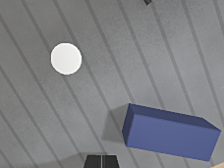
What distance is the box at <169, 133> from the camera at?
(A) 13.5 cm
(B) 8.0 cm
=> (A) 13.5 cm
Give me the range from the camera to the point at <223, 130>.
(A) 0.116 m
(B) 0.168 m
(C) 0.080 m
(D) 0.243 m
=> (B) 0.168 m
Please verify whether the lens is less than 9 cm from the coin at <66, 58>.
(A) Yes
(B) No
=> (B) No
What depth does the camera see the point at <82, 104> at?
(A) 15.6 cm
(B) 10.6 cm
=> (A) 15.6 cm
